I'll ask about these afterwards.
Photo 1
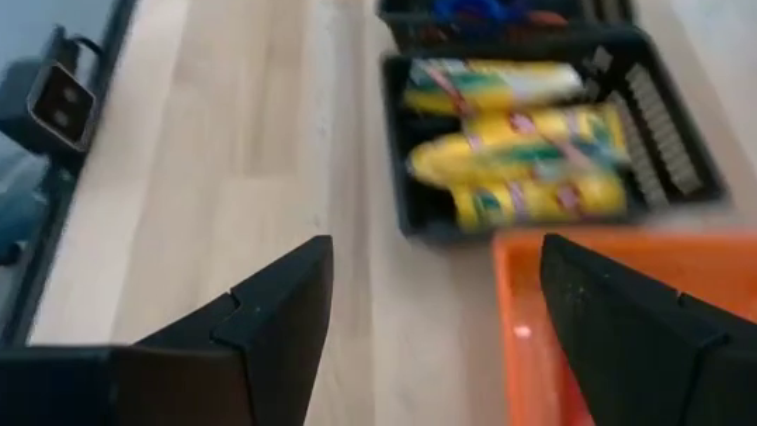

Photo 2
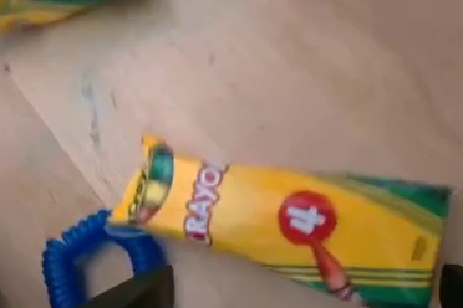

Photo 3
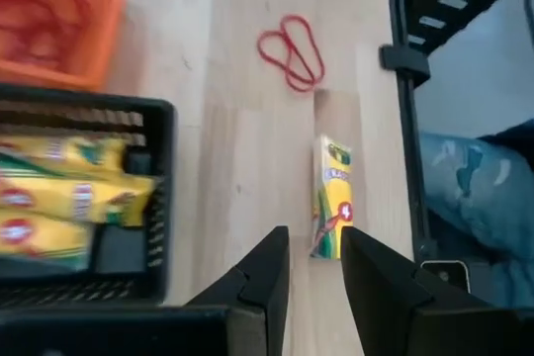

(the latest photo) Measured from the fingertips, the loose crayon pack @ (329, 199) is 12.5 centimeters away.
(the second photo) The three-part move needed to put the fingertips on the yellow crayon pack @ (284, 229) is 0.6 centimeters left, 1.5 centimeters up and 0.1 centimeters forward.
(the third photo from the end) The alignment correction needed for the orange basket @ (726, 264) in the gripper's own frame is 14.5 centimeters right and 5.7 centimeters down.
